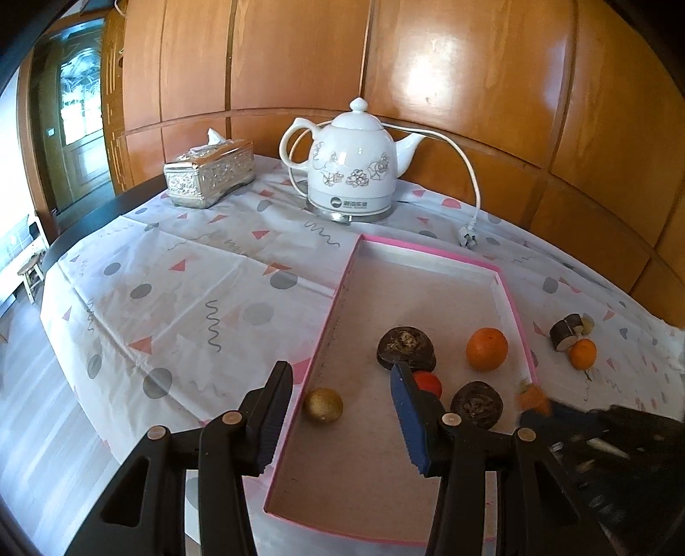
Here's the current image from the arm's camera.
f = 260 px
Width of the small golden fruit please.
26 mm

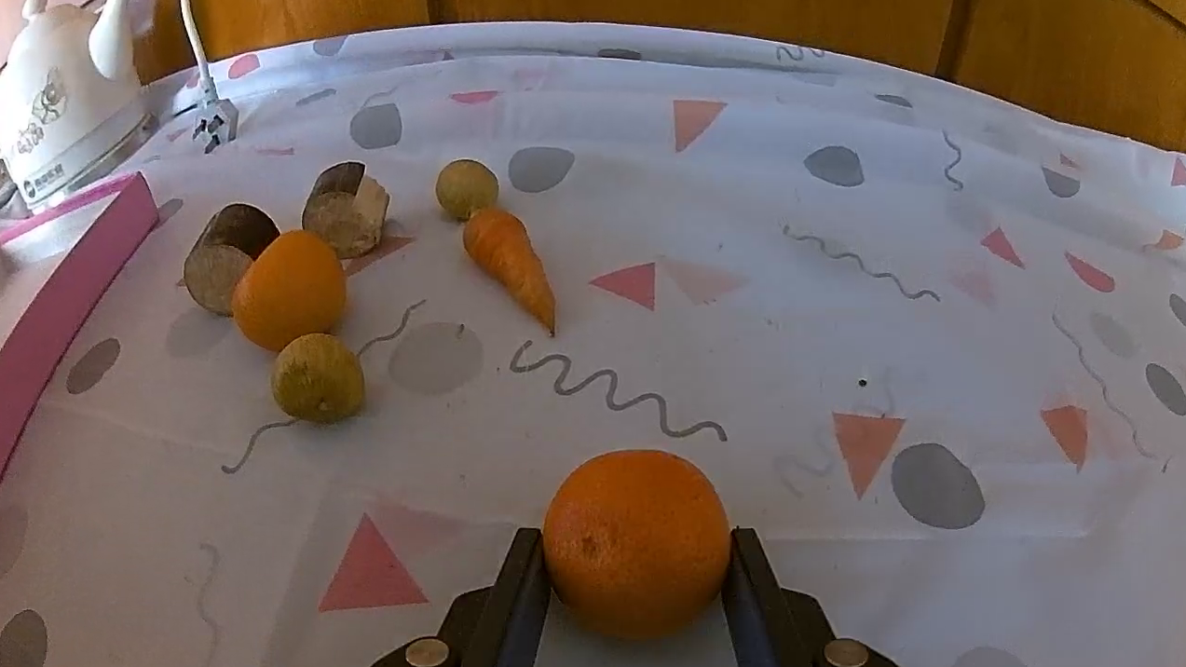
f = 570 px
Width of the orange please.
36 mm

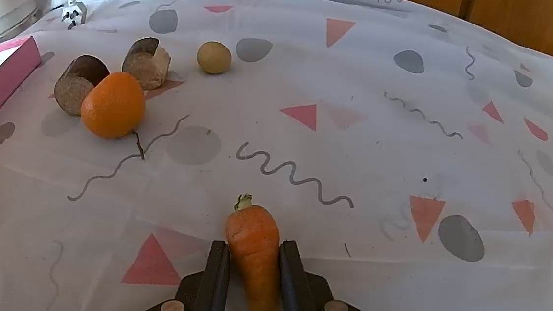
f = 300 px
Width of the small tan ball please.
26 mm

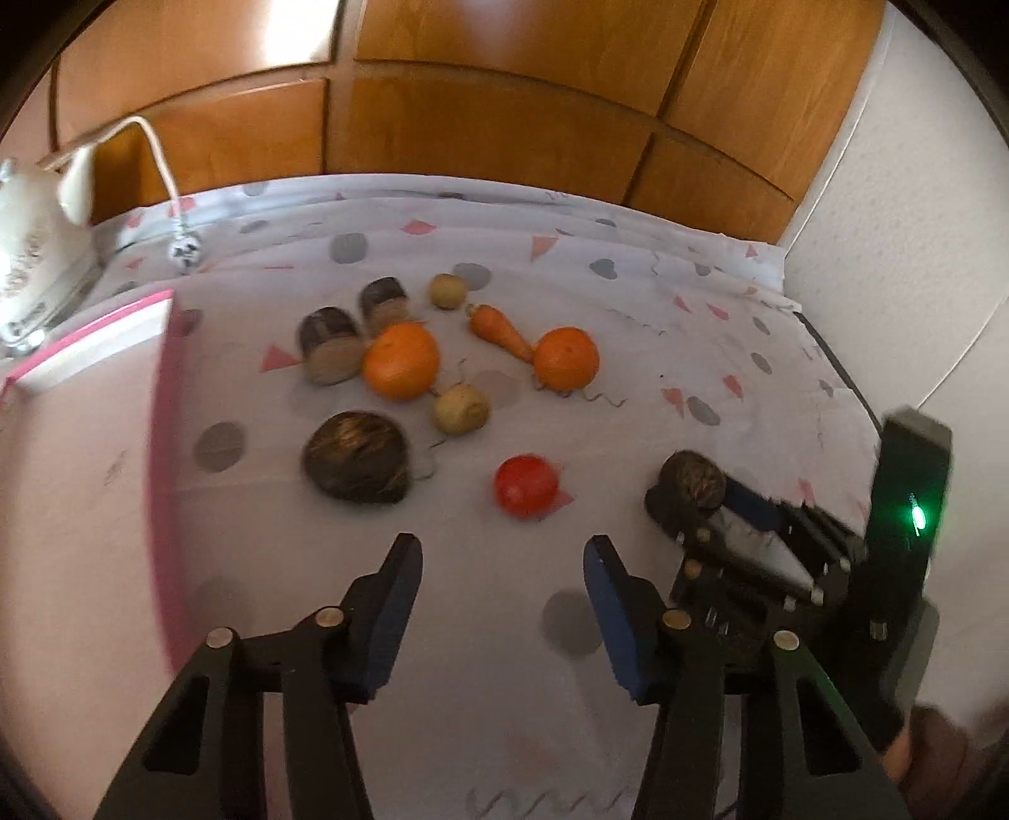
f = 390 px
Width of the tomato please.
30 mm

